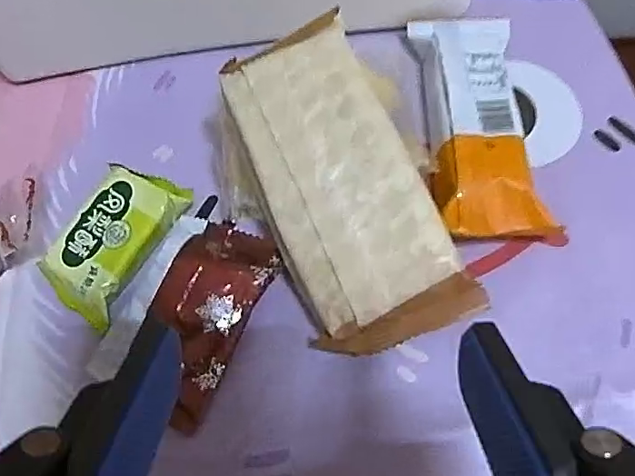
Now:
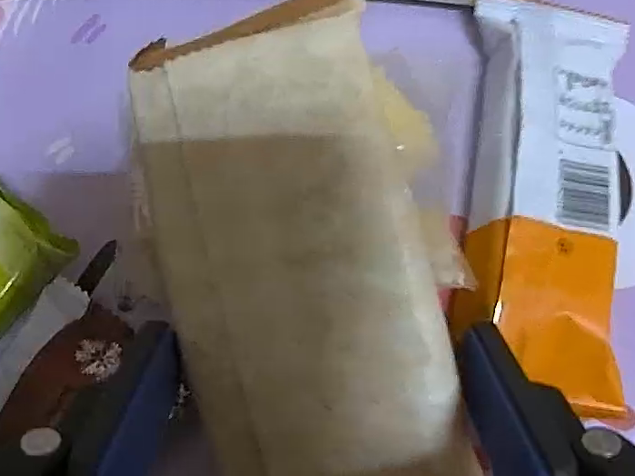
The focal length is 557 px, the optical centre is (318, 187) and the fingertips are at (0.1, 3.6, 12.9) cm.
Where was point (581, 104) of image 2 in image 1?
[483, 70]
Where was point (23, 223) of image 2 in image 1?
[154, 186]
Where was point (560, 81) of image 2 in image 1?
[466, 60]
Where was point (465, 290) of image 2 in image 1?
[438, 174]
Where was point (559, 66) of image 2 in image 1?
[465, 52]
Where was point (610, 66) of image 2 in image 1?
[502, 45]
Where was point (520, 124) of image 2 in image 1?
[447, 88]
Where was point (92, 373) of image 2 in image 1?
[221, 257]
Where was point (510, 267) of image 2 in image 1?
[460, 162]
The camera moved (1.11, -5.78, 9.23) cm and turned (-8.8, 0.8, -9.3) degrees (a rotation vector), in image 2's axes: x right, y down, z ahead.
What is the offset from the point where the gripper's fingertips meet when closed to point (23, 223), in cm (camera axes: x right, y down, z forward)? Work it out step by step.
Same point in image 1: (154, 186)
Lens distortion: noticeable, but triangulation still works here
Without the rotation = (154, 186) rotated by (8.8, -0.8, 9.3) degrees = (152, 72)
Disparity in y = 72 - 223 = -151 px
Pixels from centre = 72 - 187 = -115 px
Depth = (focal length × move down - pixels from centre × move ahead) / disparity = (557 × (-5.78) - (-115) × 9.23) / (-151) = (-3219.46 - (-1061.45)) / (-151) = -2158.01 / (-151) = 14.3 cm
Right of the camera ≈ -8.5 cm
Down from the camera ≈ 1.0 cm
Offset = (right, down, depth) - fingertips = (-8.5, 1.0, 14.3) - (0.1, 3.6, 12.9) = (-8.6, -2.6, 1.4) cm
Between the fingers? no
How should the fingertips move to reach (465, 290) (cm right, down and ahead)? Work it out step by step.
Same point in image 1: (438, 174)
Lens distortion: small
Without the rotation = (438, 174) rotated by (8.8, -0.8, 9.3) degrees = (439, 107)
Disparity in y = 107 - 290 = -183 px
Pixels from centre = 107 - 187 = -80 px
Depth = (focal length × move down - pixels from centre × move ahead) / disparity = (557 × (-5.78) - (-80) × 9.23) / (-183) = (-3219.46 - (-738.4)) / (-183) = -2481.06 / (-183) = 13.6 cm
Right of the camera = (x - centre x) × depth / focal length = (465 - 318) × 13.6 / 557 = 3.6 cm
Down from the camera = (y - centre y) × depth / focal length = (290 - 187) × 13.6 / 557 = 2.5 cm
Offset = (right, down, depth) - fingertips = (3.6, 2.5, 13.6) - (0.1, 3.6, 12.9) = (3.5, -1.1, 0.7) cm
Between the fingers? maybe
